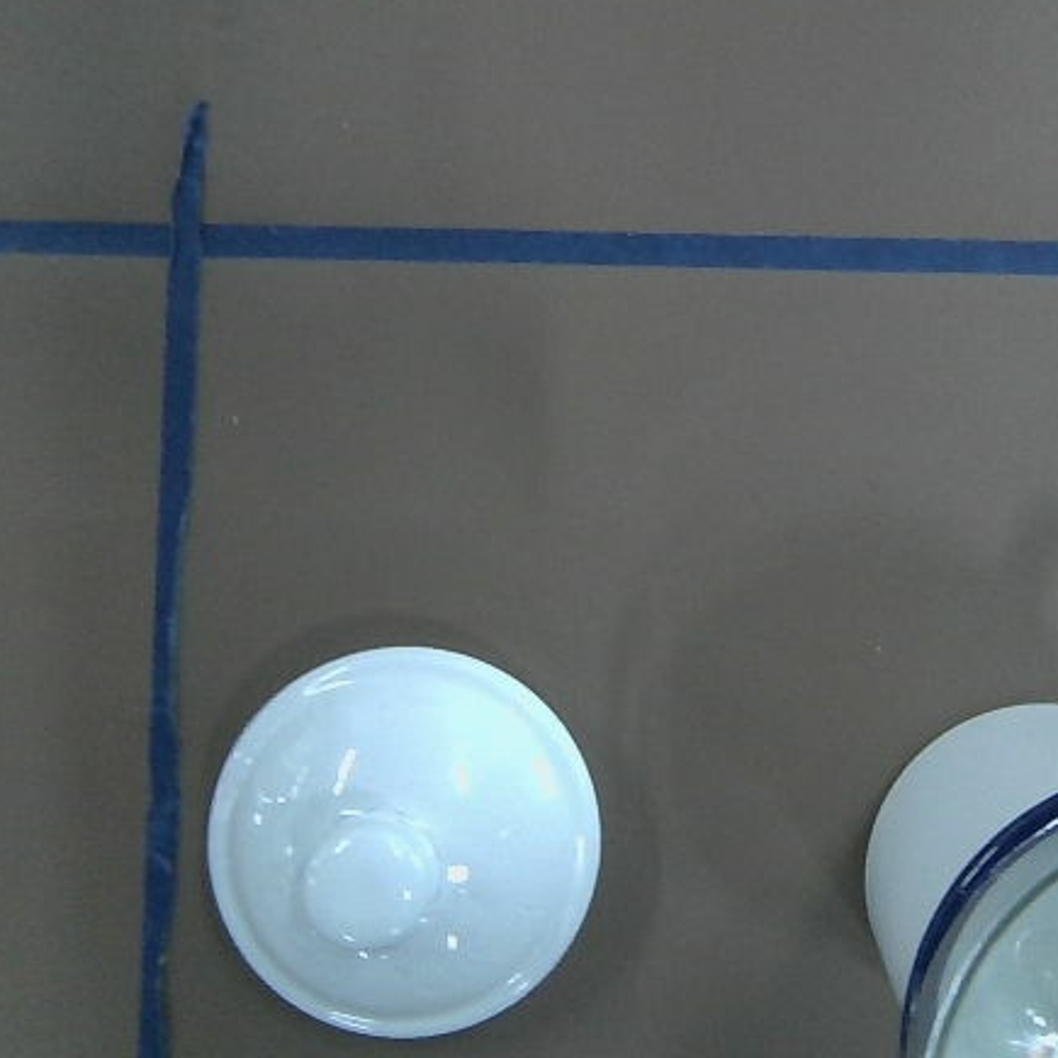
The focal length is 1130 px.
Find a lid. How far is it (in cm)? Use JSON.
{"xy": [407, 813], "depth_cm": 29.3}
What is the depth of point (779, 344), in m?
0.322
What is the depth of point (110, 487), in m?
0.328
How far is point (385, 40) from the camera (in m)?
0.325
